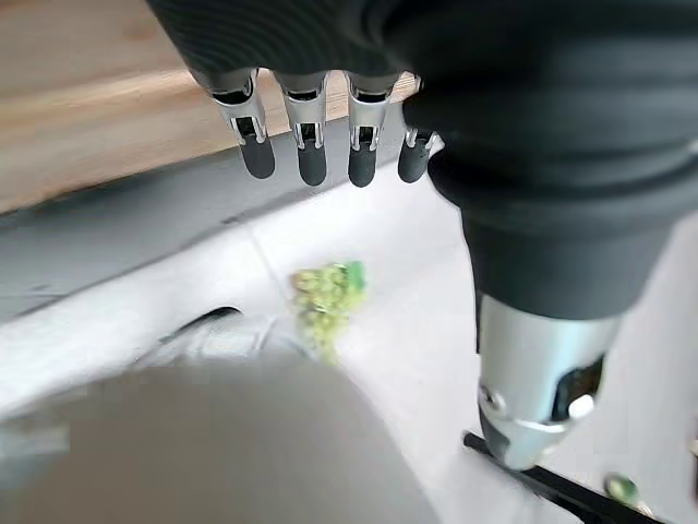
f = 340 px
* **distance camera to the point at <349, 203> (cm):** 80
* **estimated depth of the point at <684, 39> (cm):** 4
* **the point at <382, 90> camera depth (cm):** 14
